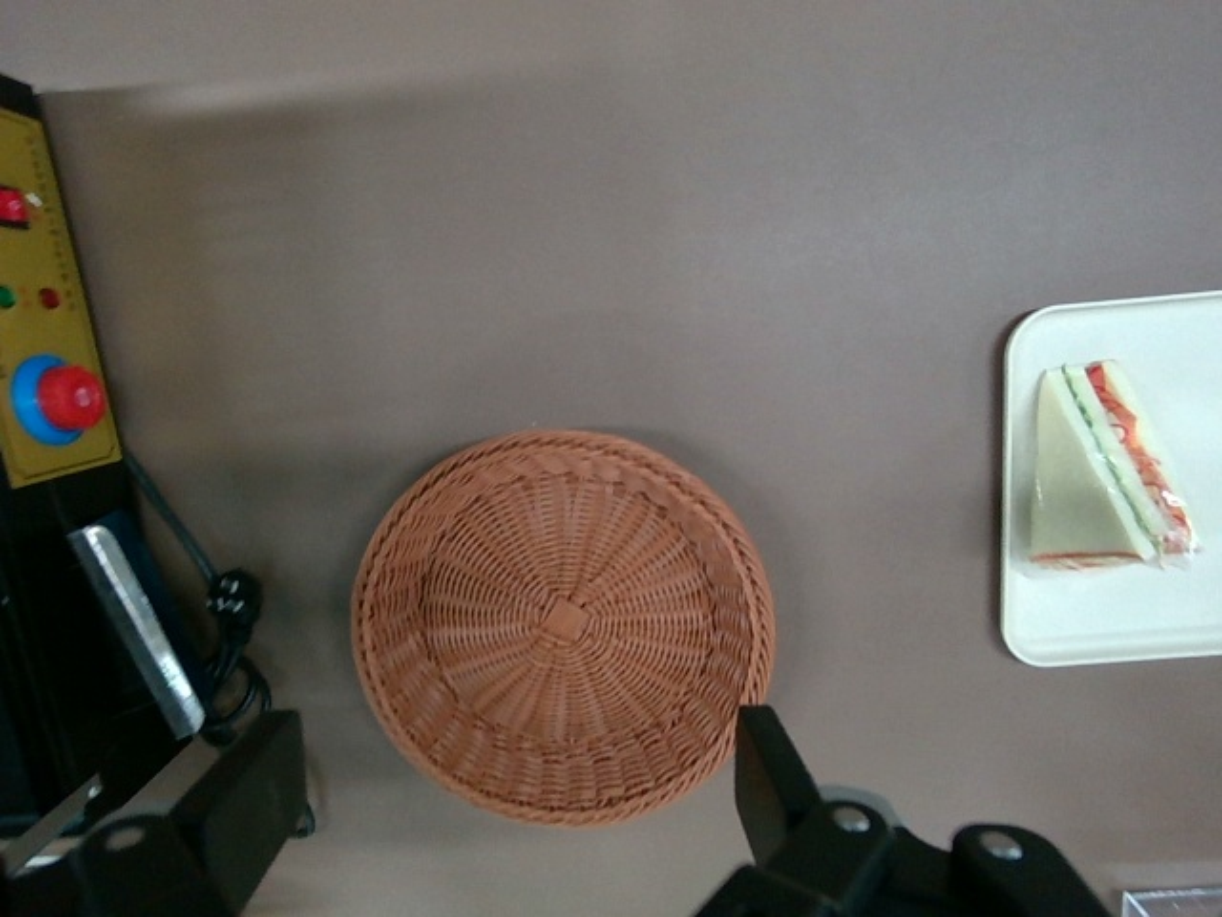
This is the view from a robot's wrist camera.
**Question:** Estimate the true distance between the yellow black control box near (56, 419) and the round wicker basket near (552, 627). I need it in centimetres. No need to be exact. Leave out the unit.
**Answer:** 35

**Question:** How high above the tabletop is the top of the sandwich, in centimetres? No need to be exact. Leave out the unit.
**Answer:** 10

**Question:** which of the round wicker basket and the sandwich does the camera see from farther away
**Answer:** round wicker basket

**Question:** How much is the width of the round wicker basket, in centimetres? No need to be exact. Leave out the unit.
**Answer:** 29

